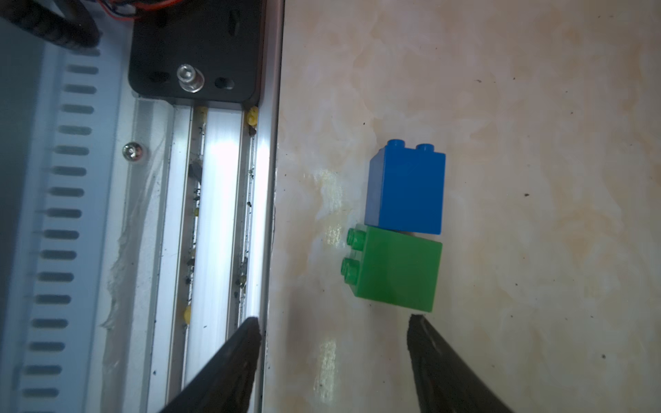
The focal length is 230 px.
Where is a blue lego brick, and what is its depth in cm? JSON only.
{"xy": [407, 172], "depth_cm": 11.4}
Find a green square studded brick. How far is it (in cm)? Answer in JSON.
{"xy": [391, 264], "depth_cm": 11.1}
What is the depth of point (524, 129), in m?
0.157
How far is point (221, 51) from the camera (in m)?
0.133
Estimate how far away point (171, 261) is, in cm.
13.1
